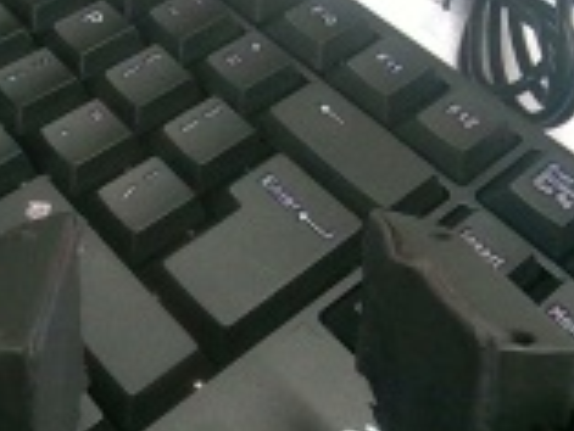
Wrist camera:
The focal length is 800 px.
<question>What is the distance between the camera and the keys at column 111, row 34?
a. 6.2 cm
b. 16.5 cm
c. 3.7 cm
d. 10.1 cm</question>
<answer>b</answer>
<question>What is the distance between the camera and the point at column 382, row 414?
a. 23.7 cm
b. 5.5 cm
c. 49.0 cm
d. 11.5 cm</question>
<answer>d</answer>
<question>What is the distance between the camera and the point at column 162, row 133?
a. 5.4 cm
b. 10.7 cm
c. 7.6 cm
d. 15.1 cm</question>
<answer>d</answer>
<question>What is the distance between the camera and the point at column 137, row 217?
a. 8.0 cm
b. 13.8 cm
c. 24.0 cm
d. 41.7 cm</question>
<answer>b</answer>
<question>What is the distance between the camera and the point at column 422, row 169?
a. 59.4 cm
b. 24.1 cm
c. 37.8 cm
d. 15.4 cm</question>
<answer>d</answer>
